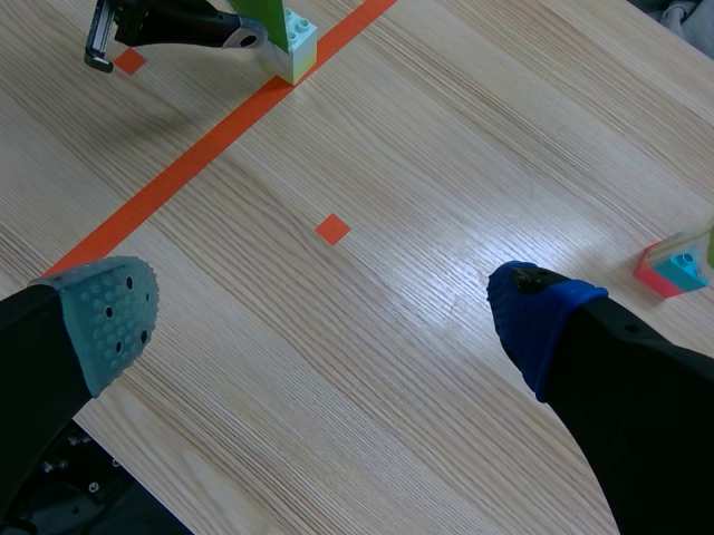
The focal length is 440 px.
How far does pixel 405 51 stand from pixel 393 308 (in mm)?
235

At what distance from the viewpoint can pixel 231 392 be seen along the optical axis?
29.4 centimetres

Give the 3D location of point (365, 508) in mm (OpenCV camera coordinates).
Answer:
(1, 161, 285)

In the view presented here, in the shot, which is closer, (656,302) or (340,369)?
(340,369)

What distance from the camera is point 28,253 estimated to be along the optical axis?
0.301m

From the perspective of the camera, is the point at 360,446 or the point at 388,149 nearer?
the point at 360,446

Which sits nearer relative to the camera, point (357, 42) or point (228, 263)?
point (228, 263)

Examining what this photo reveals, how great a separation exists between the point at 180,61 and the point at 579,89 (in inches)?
14.11

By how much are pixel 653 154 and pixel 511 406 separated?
271 millimetres

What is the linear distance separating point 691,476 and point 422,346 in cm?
26.2

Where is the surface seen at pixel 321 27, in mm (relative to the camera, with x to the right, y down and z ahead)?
(-38, -213, 388)

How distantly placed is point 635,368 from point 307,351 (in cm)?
25.7

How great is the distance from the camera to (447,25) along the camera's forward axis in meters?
0.407

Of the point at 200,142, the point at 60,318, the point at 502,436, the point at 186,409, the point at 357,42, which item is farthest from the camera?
the point at 357,42

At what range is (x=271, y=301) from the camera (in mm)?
315

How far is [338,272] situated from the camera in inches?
12.88

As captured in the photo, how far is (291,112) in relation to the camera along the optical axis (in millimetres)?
360

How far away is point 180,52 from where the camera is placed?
1.185 feet

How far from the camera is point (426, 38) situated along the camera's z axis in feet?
1.310

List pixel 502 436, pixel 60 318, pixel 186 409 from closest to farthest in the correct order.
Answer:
pixel 60 318, pixel 186 409, pixel 502 436

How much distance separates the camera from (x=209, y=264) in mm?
316

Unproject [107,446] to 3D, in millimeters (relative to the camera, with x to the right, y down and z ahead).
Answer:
(-163, 116, 275)

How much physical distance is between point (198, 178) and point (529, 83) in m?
0.306
